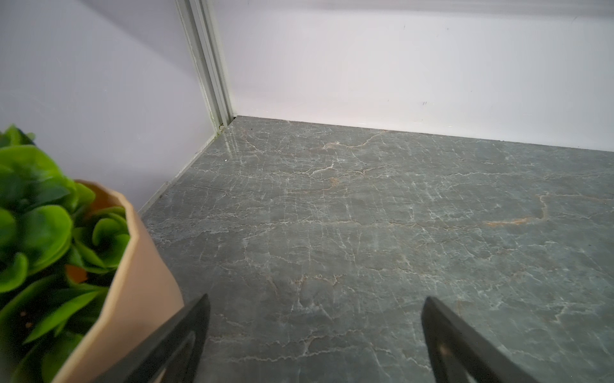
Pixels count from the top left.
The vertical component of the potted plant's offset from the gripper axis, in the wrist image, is 1.4 centimeters up.
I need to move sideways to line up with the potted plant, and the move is 8.8 centimeters to the left.
